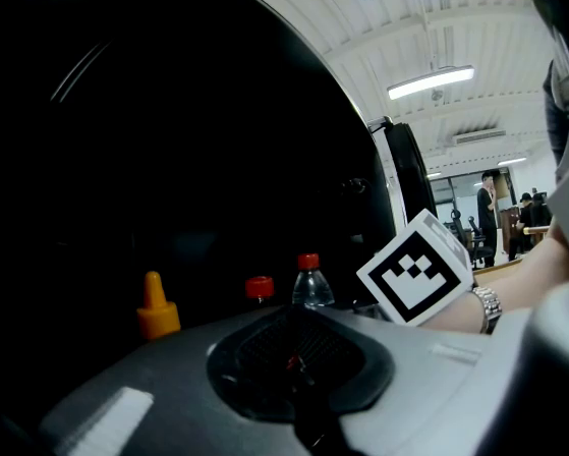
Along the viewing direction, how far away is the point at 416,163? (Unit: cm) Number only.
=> 18.4
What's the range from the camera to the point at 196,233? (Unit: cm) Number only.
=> 29.7
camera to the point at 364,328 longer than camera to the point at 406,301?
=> No.
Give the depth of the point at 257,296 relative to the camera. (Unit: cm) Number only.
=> 14.1
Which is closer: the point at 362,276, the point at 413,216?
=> point at 362,276
